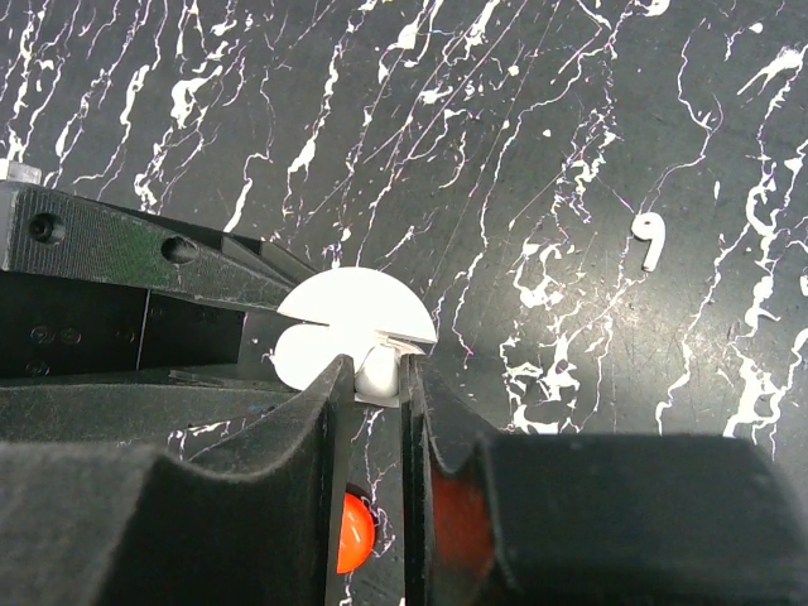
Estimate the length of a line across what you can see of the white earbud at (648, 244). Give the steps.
True size: about 3.3 cm
Edge pixels: (648, 212), (648, 270)
Size in pixels = 270 - 212 = 58 px
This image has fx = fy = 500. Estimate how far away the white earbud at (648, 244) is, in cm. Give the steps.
Depth = focal length * true size / size in pixels = 500 * 3.3 / 58 = 28.4 cm
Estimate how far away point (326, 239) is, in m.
0.349
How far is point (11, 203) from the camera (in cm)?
12.0
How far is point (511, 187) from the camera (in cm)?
31.4
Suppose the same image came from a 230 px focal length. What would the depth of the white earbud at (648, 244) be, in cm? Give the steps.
Depth = focal length * true size / size in pixels = 230 * 3.3 / 58 = 13.1 cm
